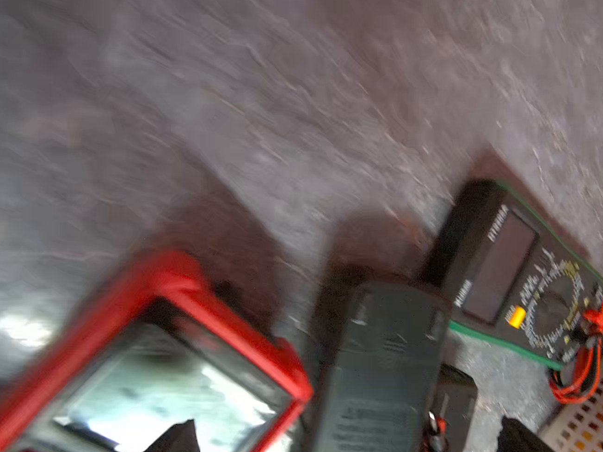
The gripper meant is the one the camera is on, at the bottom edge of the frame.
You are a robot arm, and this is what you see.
Lining up the fingers on the red multimeter located at (158, 361) means moving them 0.061 m to the left and 0.014 m up.
The TCP must translate sideways to align with the ANENG multimeter located at (519, 286), by 0.113 m to the right.
The distance from the camera to the red multimeter located at (158, 361) is 0.102 m.
